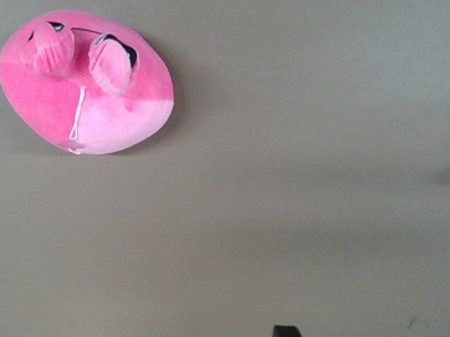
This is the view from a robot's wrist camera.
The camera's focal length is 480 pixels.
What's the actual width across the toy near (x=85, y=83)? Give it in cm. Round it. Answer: 17 cm
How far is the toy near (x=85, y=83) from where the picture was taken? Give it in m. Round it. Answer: 0.46 m
